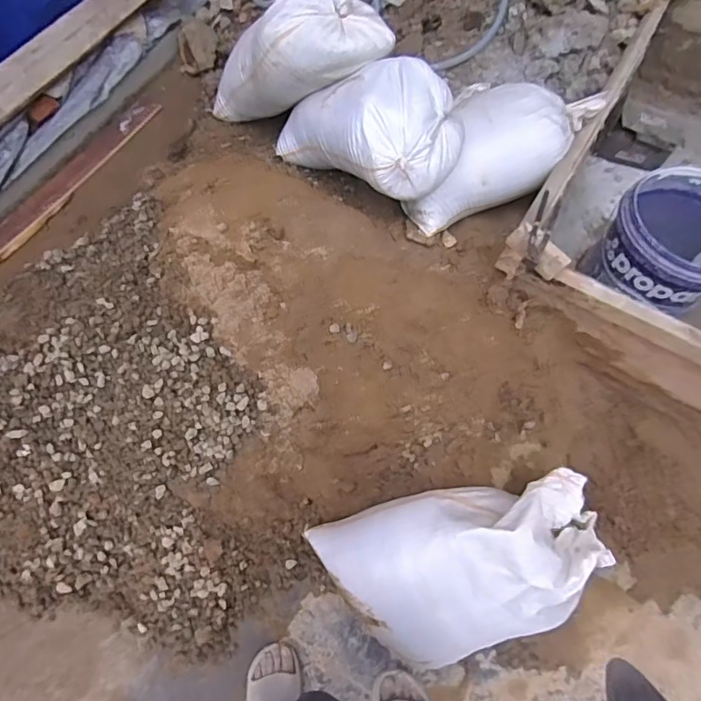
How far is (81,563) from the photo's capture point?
1.12 meters

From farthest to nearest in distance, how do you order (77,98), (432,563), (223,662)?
(77,98)
(223,662)
(432,563)

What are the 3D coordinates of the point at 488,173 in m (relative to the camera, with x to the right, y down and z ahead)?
(0.349, -0.453, 1.378)

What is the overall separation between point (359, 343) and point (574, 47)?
43.43 inches

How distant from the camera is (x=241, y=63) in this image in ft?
4.59

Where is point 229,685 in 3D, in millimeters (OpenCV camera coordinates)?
(-273, 752, 1089)

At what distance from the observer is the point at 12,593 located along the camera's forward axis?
1.10m

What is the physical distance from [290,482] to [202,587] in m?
0.30

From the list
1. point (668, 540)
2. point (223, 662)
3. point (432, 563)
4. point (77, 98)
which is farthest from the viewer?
point (77, 98)

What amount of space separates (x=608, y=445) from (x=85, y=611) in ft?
4.31

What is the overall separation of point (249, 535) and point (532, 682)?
690 millimetres

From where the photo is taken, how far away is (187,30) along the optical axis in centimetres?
180.2

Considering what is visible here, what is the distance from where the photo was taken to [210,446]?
1.12 metres

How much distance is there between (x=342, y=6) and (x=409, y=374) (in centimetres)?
87.2

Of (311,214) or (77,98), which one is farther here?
(77,98)

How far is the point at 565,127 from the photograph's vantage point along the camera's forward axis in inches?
54.19

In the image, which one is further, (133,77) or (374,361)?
(133,77)

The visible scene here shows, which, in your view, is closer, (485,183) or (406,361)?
(406,361)

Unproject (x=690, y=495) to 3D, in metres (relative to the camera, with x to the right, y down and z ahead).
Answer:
(0.775, 0.336, 1.230)

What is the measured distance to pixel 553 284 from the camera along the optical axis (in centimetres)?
120.9

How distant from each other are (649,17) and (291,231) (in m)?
1.27

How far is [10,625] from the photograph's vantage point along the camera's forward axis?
3.642 ft

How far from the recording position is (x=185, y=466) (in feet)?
3.66
